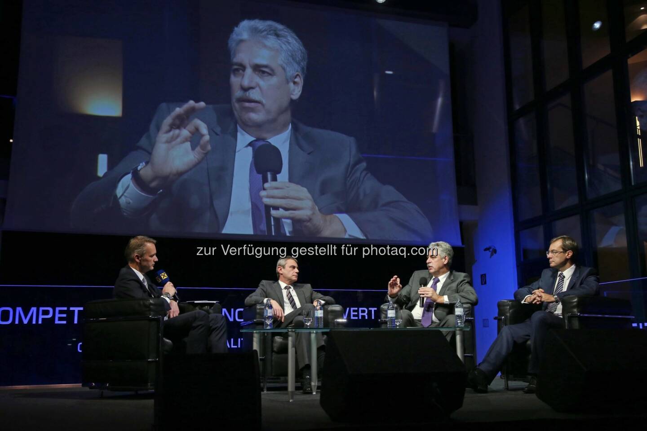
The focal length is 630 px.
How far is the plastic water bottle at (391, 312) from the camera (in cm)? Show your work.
Edges: (390, 300), (391, 328)
Physical span ≈ 19.1 cm
Span in pixels = √((391 − 390)² + (328 − 300)²) = 28 px
Distance = focal length × physical span / span in pixels = 630 × 19.1 / 28 = 429.8 cm
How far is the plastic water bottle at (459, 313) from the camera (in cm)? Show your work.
Edges: (459, 299), (460, 328)
Physical span ≈ 19.3 cm
Span in pixels = √((460 − 459)² + (328 − 299)²) = 29 px
Distance = focal length × physical span / span in pixels = 630 × 19.3 / 29 = 419.3 cm
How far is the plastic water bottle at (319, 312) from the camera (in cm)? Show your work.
Edges: (318, 299), (318, 328)
Physical span ≈ 18.6 cm
Span in pixels = 328 − 299 = 29 px
Distance = focal length × physical span / span in pixels = 630 × 18.6 / 29 = 404.1 cm
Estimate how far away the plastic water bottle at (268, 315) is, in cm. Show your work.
Edges: (268, 298), (268, 328)
Physical span ≈ 22.0 cm
Span in pixels = 328 − 298 = 30 px
Distance = focal length × physical span / span in pixels = 630 × 22.0 / 30 = 462.0 cm
